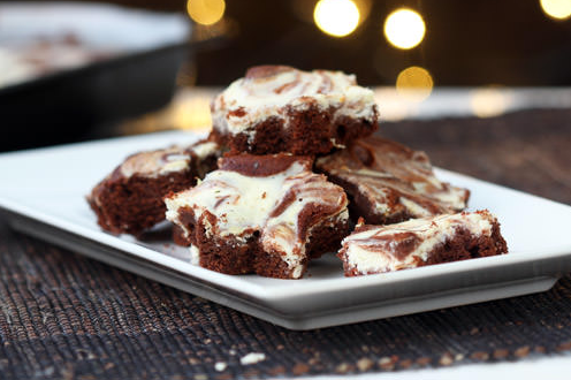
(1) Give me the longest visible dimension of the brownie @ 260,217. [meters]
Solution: Around 0.057 m, longest side.
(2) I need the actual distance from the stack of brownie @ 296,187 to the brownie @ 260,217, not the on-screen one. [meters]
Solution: I'd say 0.015 m.
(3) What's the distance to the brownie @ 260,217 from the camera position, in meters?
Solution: It's about 0.471 m away.
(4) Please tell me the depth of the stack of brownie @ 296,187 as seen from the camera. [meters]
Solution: Close to 0.470 m.
